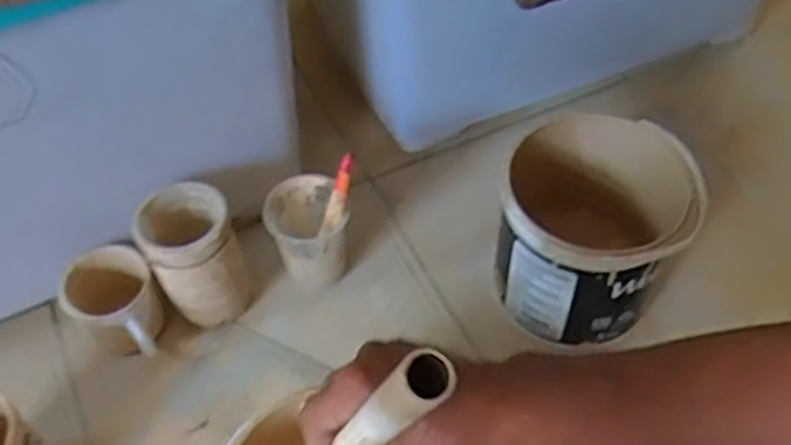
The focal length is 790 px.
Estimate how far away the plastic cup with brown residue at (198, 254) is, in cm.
83.4
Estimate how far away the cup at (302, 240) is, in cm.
86.7
